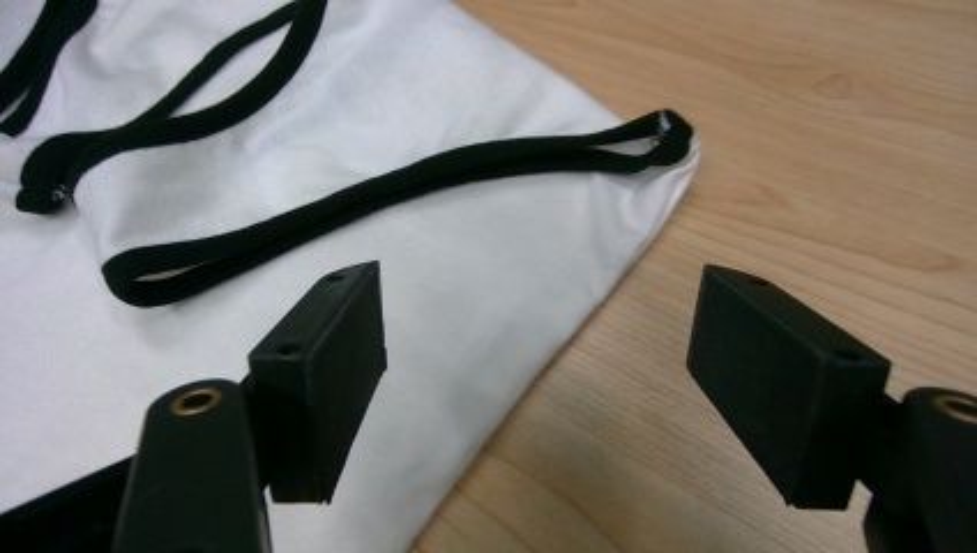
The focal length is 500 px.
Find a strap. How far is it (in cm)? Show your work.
Pixel: (160, 273)
Edge pixels: (106, 282), (684, 123)
Size in the image = √((684 − 106)² + (282 − 123)²) = 599 px
True size ≈ 18.6 cm
Distance = focal length × true size ÷ size in the image = 500 × 18.6 ÷ 599 = 15.5 cm
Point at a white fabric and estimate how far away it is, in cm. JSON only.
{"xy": [508, 252], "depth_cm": 15.2}
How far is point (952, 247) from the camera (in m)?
0.142
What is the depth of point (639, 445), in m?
0.123
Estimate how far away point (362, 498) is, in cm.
12.1
